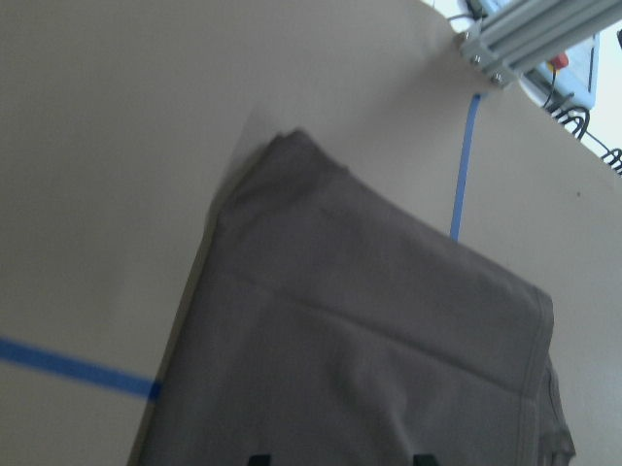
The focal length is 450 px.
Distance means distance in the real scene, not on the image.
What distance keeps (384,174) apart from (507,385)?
208mm

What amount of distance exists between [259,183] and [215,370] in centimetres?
11.9

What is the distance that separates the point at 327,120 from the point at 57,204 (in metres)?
0.193

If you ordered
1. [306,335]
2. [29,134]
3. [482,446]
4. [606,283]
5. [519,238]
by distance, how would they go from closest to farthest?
[29,134]
[306,335]
[482,446]
[519,238]
[606,283]

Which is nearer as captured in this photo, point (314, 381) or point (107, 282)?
point (107, 282)

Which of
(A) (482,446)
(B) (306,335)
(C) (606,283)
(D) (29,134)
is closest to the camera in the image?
(D) (29,134)

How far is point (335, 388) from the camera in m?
0.294

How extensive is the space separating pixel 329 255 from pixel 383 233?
5.5cm

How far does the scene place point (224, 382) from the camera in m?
0.256

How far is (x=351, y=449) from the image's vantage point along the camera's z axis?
11.42 inches

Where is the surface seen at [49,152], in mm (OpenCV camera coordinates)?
(-137, -43, 236)

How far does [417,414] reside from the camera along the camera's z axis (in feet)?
1.066

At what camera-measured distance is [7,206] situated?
0.724ft

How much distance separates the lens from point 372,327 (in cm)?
32.0

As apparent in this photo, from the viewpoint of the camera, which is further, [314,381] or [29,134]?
[314,381]

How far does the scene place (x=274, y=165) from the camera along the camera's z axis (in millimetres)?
304

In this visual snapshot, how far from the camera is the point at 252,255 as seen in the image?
0.280 m

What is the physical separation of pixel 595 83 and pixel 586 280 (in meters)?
0.460

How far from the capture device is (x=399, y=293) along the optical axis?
13.43 inches

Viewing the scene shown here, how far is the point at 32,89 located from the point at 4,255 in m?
0.090

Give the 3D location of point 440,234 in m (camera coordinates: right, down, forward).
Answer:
(0.109, -0.001, 0.380)

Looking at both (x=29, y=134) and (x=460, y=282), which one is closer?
(x=29, y=134)

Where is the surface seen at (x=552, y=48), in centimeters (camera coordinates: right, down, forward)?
(22.1, -17.2, 41.2)
